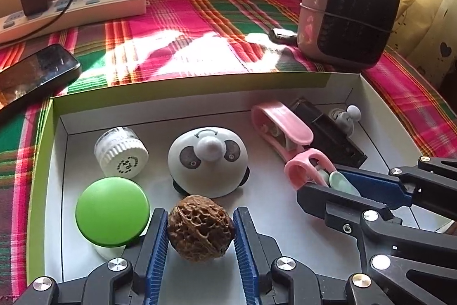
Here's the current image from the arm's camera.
<question>To swap the green round lid and the phone, which way should someone at the camera slide the phone, left or right?
Options: right | left</question>
<answer>right</answer>
<question>Looking at a transparency of this image from the side where it reads correctly, is the white jar to the right or left?
Options: left | right</question>
<answer>left</answer>
<question>If the phone stays put and the white jar is nudged sideways toward it, is the white jar nudged left or right?
Options: right | left</question>
<answer>left</answer>
<question>If this photo were flipped upside down, would the phone appear below the white jar?
Options: yes | no</question>
<answer>yes</answer>
<question>Suppose scene points in front of the lens get negative z values. Which object's z is the maximum of the two, the green round lid or the pink clip?
Options: the green round lid | the pink clip</question>
<answer>the green round lid</answer>
<question>If the items were listed from top to bottom as they appear in the image, would the pink clip come after the green round lid?
Options: no | yes</question>
<answer>no</answer>
